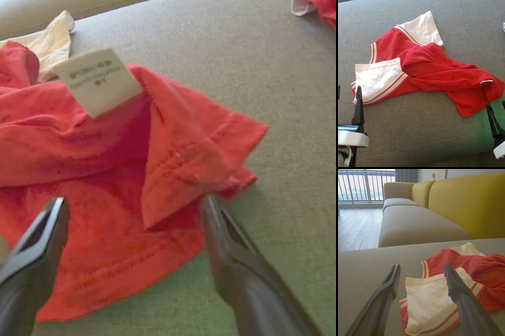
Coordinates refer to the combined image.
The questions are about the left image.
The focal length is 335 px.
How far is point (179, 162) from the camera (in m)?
0.12
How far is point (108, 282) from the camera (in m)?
0.15
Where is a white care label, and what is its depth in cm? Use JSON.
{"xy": [99, 80], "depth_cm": 13.9}
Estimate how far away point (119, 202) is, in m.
0.17
